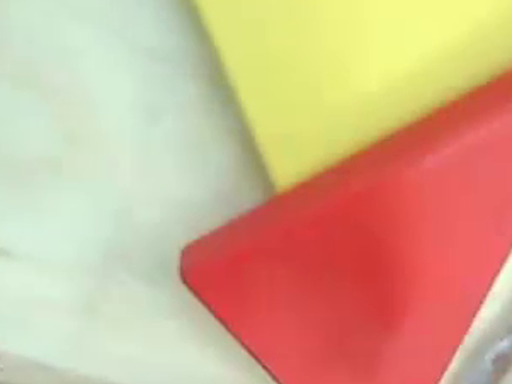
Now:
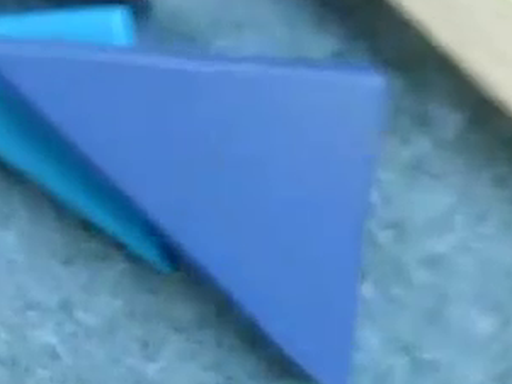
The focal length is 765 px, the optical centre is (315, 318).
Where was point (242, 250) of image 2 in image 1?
out of view
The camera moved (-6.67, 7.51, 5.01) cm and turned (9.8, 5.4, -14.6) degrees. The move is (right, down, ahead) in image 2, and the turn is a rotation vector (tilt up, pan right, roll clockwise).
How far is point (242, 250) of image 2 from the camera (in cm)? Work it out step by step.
Match in image 1: out of view, so can't triangulate
Depth ~ 9.8 cm
